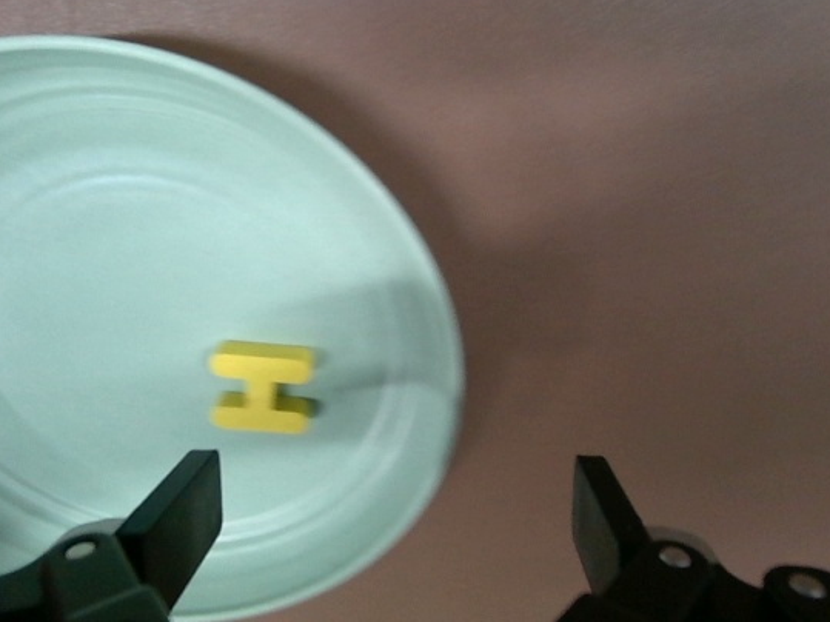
Question: Is the mint green plate near (142, 213) located on the left relative to the gripper in this image? (yes/no)
Answer: yes

Question: Is the gripper going to be short of the mint green plate near (142, 213) even after moving 1 cm in the direction it points? (yes/no)
Answer: yes

